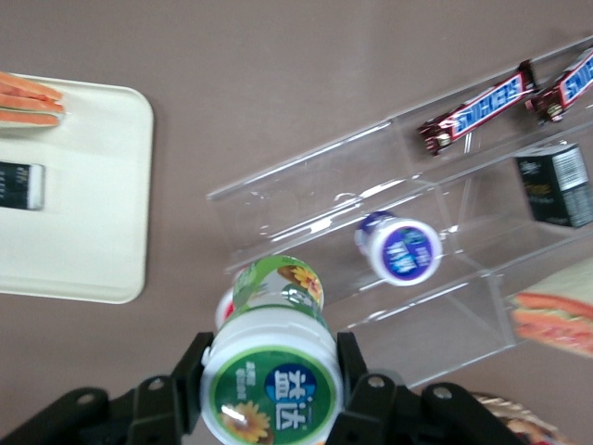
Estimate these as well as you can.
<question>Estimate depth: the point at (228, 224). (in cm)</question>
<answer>45.4cm.</answer>
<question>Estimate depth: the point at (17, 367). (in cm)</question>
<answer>46.9cm.</answer>
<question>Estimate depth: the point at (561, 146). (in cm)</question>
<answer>31.7cm.</answer>
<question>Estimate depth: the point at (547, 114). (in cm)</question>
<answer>40.6cm.</answer>
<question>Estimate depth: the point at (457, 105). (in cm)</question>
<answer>44.1cm.</answer>
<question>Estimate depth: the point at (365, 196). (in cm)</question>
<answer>45.3cm.</answer>
